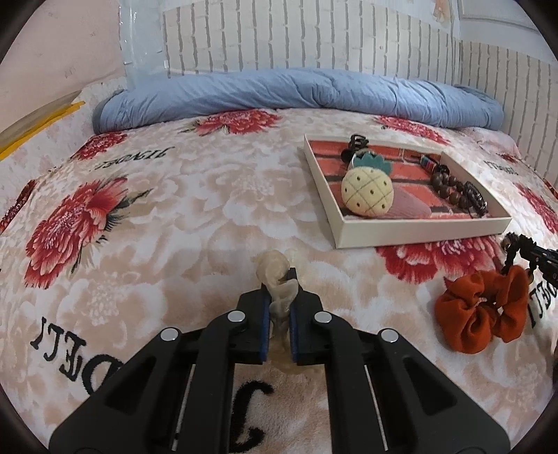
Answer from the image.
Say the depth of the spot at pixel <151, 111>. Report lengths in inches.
24.5 inches
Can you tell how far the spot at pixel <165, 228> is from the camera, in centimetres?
22.3 centimetres
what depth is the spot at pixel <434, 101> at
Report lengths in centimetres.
62.0 centimetres
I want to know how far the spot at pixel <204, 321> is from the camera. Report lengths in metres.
0.145 metres
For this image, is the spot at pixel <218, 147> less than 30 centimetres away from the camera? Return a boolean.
False
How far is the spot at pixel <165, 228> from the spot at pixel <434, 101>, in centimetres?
101.3 centimetres
